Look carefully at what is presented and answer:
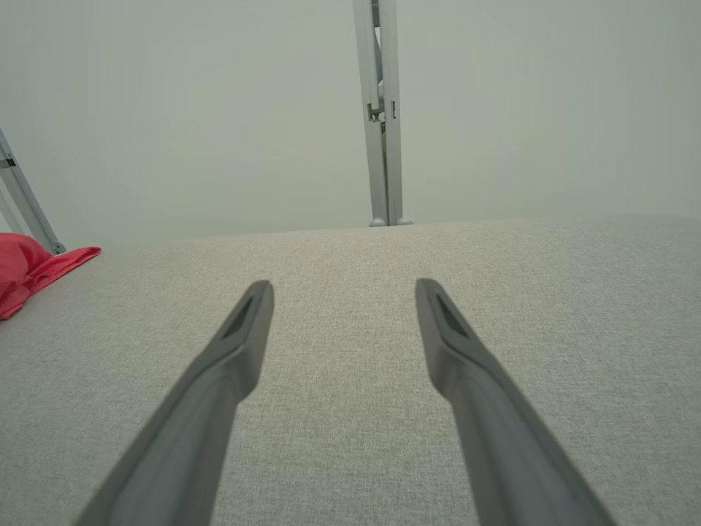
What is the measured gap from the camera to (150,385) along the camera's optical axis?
0.942 feet

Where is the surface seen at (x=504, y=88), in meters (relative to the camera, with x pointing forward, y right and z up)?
(0.731, 0.309, 0.350)

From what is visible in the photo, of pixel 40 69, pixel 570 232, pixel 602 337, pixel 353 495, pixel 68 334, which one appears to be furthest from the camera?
pixel 40 69

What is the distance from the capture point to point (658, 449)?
212 mm

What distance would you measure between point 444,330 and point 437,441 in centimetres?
17.2

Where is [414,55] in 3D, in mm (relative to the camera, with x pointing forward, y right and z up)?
(725, 129, 417)

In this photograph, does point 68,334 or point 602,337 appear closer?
point 602,337

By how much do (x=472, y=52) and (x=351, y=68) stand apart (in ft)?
0.79

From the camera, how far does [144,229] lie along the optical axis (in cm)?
99.9

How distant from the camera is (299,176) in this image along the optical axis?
877mm

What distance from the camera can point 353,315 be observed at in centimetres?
33.4

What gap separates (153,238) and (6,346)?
2.293ft

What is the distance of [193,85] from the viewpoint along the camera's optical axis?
79.9 cm

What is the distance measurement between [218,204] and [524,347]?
0.84 meters

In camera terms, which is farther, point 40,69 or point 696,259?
point 40,69

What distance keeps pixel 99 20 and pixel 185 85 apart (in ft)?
0.76

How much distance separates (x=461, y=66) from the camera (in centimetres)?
72.3

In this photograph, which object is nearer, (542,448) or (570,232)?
(542,448)

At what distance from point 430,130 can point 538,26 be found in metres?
0.26

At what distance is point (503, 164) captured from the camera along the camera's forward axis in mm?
801

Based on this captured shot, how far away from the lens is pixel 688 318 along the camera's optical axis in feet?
0.98

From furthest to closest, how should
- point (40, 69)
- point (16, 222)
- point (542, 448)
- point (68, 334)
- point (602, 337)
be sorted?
point (16, 222) → point (40, 69) → point (68, 334) → point (602, 337) → point (542, 448)

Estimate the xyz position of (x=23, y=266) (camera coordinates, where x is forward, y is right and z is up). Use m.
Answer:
(0.439, -0.429, -0.004)
